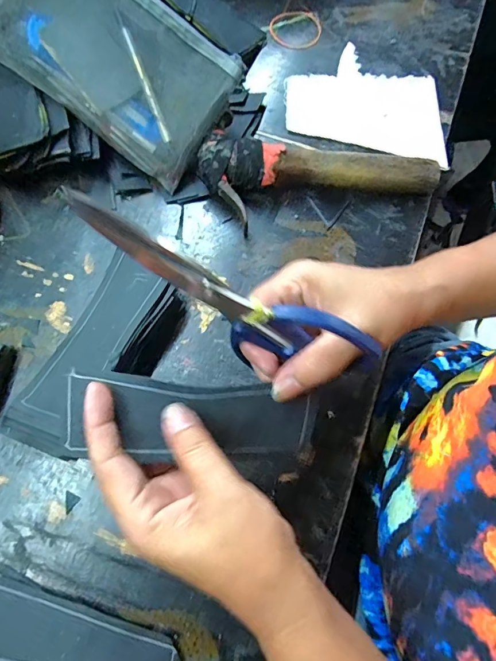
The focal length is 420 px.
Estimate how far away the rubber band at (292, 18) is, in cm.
48.1
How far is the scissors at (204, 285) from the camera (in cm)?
23.3
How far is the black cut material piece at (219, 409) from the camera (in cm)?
25.4
